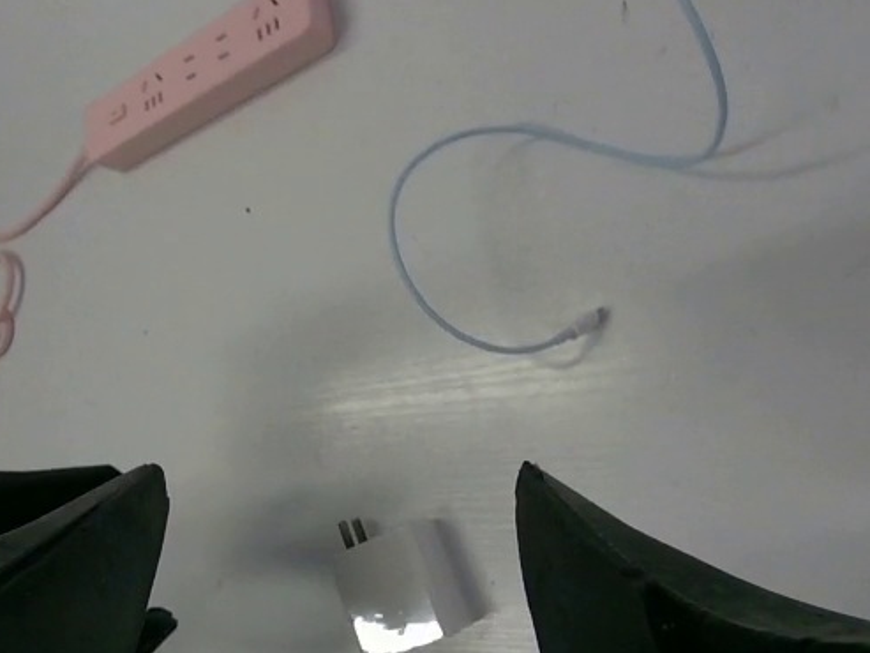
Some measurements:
Would you say the white charger block seen at [408, 595] is wider than 15 centimeters? True or false? false
Which is farther away in this picture, the white charger block seen at [408, 595] or the pink power strip seen at [279, 30]? the pink power strip
